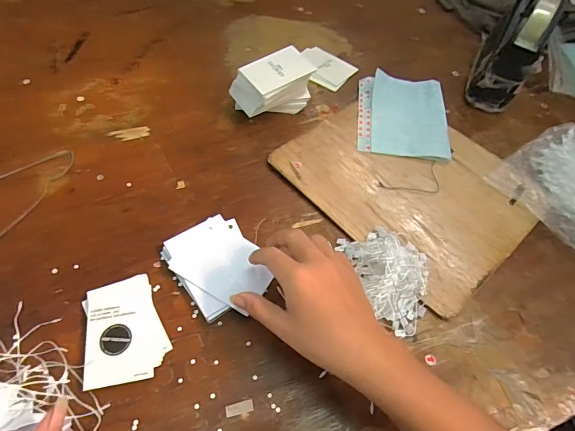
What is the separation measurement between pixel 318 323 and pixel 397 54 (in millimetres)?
523

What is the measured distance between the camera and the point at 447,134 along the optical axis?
534mm

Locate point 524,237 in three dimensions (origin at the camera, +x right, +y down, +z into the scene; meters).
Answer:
(0.279, 0.026, 0.456)

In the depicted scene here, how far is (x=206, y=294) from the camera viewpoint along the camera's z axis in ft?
1.23

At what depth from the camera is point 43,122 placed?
0.50 m

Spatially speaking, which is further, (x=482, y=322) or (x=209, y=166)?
(x=209, y=166)

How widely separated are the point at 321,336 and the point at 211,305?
13.1 centimetres

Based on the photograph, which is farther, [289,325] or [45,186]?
[45,186]

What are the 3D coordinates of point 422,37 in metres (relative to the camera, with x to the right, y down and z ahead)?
(0.237, -0.315, 0.671)

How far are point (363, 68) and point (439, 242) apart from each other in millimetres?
323

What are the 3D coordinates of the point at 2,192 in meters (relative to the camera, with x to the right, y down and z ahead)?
(-0.348, -0.029, 0.436)

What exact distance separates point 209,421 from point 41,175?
35.9 centimetres

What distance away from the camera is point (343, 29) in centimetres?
67.8

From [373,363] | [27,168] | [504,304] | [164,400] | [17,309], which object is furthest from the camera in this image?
[27,168]

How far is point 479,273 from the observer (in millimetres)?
422

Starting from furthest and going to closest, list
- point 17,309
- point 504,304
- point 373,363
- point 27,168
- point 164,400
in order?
point 27,168 > point 504,304 > point 17,309 > point 164,400 > point 373,363

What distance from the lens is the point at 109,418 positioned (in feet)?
1.05

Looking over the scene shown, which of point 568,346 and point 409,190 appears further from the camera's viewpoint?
point 409,190

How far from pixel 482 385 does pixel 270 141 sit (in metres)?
0.37

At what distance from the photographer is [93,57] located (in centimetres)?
58.6

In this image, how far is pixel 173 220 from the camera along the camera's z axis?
439mm

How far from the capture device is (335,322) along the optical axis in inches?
11.40

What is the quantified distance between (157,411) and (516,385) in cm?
33.8
